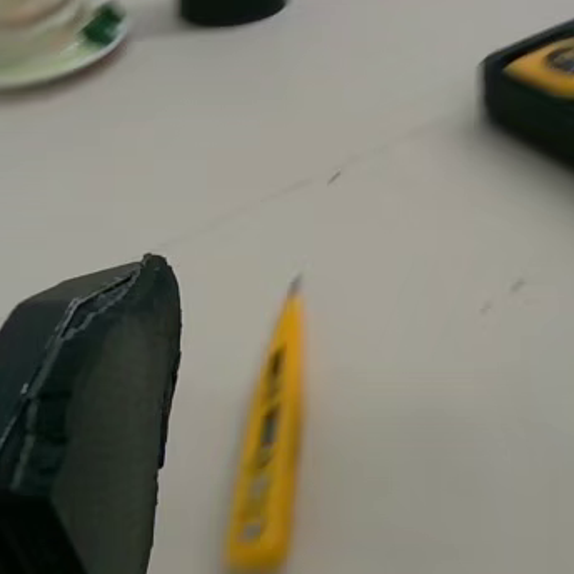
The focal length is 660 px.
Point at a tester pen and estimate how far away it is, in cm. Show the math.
Pixel: (266, 436)
Edges: (246, 424), (302, 430)
Size in pixels = sqrt((302 - 246)**2 + (430 - 424)**2) = 56 px
True size ~ 2.0 cm
Distance from the camera = focal length * true size / size in pixels = 660 * 2.0 / 56 = 23.6 cm
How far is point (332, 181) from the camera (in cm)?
35.0
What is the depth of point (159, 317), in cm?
8.5
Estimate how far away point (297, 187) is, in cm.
34.8
